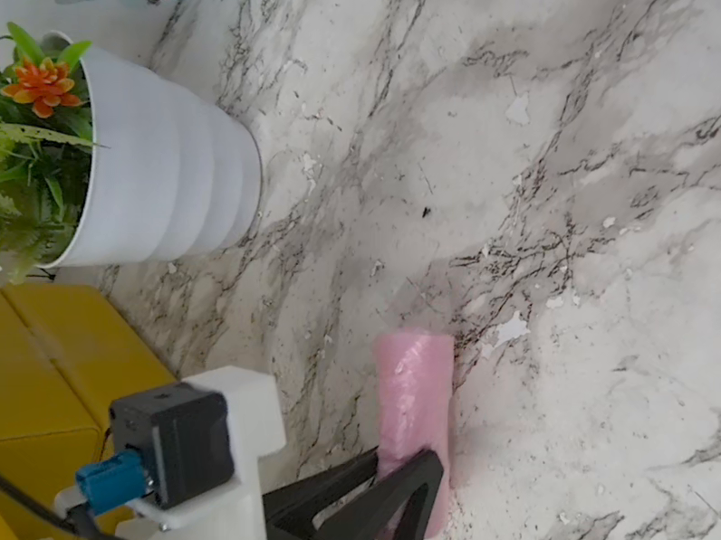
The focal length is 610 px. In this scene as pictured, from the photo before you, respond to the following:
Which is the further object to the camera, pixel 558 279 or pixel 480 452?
pixel 480 452

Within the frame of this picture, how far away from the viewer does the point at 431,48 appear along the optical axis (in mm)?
361

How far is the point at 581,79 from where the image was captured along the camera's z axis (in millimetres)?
290

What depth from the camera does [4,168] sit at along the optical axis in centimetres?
38.3

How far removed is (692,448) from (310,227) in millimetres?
278

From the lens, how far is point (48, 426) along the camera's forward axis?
43.6 cm

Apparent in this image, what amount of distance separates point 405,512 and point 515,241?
139 millimetres

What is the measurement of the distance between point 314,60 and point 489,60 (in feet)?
0.469

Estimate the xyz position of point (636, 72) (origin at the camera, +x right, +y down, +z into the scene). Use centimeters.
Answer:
(12.9, -8.6, 27.0)

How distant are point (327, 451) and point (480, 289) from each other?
158 millimetres

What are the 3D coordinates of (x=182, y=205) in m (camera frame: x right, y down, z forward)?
(-0.104, -0.035, 0.420)

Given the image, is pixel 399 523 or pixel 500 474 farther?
pixel 500 474

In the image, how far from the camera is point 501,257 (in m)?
0.319

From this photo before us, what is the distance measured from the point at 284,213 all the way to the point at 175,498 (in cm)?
26.8

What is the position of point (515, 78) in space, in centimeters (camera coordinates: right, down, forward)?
(8.3, -9.4, 31.9)

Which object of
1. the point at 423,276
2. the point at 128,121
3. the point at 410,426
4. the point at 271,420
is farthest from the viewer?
the point at 128,121

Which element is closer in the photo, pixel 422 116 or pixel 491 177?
pixel 491 177

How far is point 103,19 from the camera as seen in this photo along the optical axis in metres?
0.553

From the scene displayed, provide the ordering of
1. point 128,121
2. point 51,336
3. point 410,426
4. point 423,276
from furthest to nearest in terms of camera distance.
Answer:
1. point 51,336
2. point 128,121
3. point 423,276
4. point 410,426

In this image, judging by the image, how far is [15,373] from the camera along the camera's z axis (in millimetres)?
479

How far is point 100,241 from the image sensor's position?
1.313 feet

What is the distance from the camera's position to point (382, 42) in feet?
1.278

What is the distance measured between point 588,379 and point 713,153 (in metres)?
0.113
